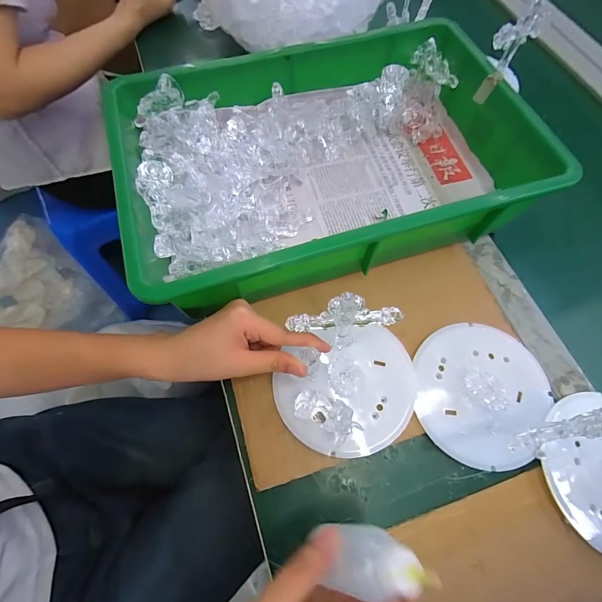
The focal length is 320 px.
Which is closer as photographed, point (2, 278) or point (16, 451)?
point (16, 451)

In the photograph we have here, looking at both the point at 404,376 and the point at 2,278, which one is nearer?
the point at 404,376

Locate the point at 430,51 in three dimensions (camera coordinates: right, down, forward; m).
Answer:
(0.160, -0.307, 0.397)

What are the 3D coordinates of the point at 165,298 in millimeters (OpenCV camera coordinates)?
(-105, -2, 250)

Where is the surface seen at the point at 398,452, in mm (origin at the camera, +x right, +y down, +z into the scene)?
(87, 136, 289)

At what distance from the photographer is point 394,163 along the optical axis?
0.417 m

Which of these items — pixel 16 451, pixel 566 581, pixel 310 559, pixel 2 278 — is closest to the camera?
pixel 310 559

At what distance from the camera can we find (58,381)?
282 mm

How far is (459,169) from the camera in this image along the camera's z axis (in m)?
0.413

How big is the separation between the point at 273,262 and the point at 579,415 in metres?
0.308

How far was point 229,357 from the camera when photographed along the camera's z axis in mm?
259

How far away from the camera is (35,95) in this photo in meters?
0.480

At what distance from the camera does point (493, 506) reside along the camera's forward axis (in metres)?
0.271

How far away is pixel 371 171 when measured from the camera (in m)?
0.413

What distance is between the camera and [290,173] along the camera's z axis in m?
0.395

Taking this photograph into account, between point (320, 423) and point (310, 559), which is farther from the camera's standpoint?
point (320, 423)

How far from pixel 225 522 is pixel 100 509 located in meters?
0.147

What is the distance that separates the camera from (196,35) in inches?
21.56

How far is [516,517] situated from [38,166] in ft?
2.809

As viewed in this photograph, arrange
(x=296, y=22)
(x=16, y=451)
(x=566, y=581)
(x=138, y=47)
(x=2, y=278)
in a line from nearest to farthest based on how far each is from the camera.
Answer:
1. (x=566, y=581)
2. (x=16, y=451)
3. (x=296, y=22)
4. (x=138, y=47)
5. (x=2, y=278)

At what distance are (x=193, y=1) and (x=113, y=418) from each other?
2.298 feet

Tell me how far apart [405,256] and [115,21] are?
559 millimetres

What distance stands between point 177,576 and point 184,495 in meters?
0.072
